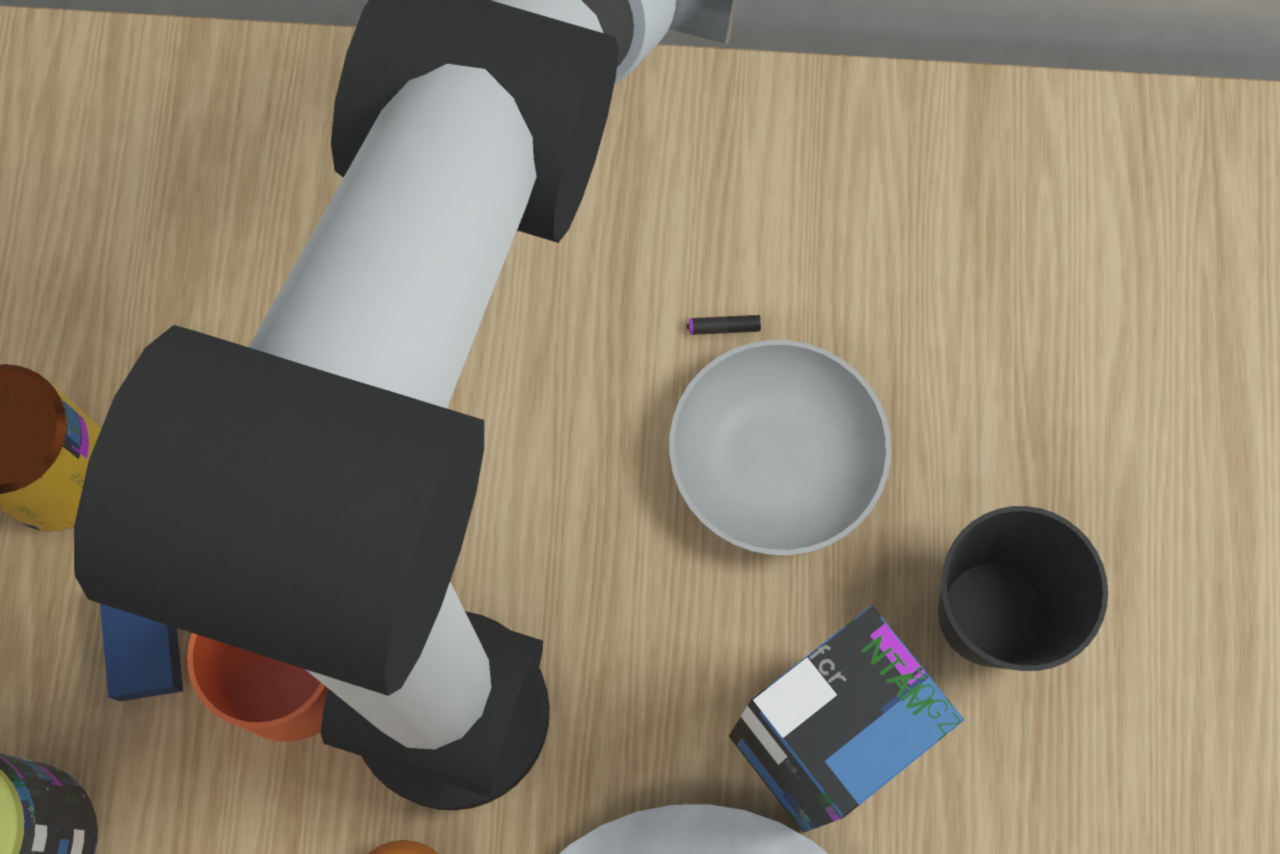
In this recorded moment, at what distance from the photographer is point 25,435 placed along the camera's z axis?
98.4 cm

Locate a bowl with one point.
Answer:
(780,447)

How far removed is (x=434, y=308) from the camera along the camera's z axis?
57.9 centimetres

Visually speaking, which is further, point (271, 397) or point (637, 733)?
point (637, 733)

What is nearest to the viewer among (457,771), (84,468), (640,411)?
(457,771)

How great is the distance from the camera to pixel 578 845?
3.328 ft

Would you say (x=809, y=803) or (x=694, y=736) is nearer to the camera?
(x=809, y=803)

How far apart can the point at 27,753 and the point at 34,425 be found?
20.3cm

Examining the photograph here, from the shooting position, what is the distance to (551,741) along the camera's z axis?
105.2 cm

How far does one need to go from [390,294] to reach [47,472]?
489mm

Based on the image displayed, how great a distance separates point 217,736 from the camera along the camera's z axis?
1052mm

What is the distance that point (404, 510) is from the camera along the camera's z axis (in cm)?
48.7

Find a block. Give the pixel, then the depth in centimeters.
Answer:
(139, 656), 103.9 centimeters

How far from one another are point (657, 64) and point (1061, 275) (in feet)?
0.953

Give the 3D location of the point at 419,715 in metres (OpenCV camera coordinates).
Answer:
(-0.096, 0.125, 0.782)

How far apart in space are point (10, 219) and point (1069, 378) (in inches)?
26.33

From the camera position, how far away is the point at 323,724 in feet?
3.012

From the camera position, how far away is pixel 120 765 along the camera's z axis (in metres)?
1.047

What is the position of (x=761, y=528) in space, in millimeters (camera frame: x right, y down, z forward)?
(73, 61, 1075)
